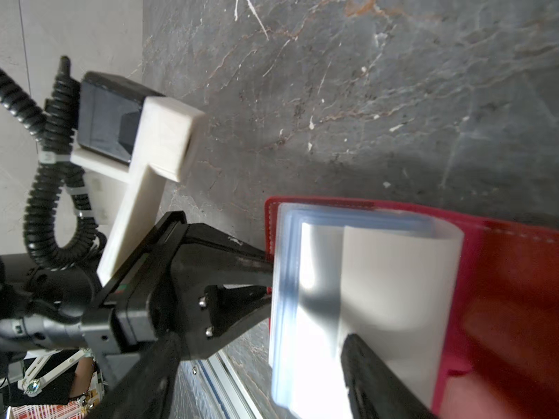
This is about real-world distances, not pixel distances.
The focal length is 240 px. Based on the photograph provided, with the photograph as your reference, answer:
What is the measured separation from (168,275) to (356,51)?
0.499 feet

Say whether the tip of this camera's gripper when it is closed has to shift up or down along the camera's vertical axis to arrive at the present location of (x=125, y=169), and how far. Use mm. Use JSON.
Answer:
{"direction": "up", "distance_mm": 67}

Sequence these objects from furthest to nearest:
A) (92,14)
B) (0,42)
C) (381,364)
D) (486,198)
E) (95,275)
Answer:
(92,14)
(0,42)
(95,275)
(486,198)
(381,364)

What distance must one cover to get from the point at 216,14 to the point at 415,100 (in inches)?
8.62

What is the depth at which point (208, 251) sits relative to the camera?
137 millimetres

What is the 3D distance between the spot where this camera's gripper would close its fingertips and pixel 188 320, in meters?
0.060

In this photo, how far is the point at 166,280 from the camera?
0.391 ft

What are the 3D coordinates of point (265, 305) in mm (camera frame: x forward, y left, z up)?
(148, 10, -57)

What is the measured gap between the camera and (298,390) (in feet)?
0.338

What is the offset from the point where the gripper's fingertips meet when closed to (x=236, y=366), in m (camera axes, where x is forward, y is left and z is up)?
(0.155, 0.039, -0.108)

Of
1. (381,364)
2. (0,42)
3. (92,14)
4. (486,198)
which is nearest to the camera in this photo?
(381,364)

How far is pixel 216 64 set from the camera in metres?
0.236

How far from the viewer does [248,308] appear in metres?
0.151

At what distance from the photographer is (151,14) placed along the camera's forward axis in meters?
0.377

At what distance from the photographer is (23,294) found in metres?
0.124

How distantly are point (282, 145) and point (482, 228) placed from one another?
12.2 centimetres

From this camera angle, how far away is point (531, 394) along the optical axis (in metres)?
0.088

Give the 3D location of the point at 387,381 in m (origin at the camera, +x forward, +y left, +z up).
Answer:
(0.068, -0.030, -0.045)

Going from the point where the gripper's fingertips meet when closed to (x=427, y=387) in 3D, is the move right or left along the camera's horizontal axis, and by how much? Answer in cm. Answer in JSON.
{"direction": "right", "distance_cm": 6.2}

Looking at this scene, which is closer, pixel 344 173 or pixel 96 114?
pixel 96 114

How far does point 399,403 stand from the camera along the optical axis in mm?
61

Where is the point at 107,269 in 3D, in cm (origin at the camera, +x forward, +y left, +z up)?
(11.0, 8.5, -2.8)

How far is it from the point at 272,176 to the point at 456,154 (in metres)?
0.115

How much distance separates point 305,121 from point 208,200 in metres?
0.156

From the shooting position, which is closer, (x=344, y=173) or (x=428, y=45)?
(x=428, y=45)

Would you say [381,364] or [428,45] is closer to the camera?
[381,364]

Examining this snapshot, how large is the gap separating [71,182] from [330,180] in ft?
0.467
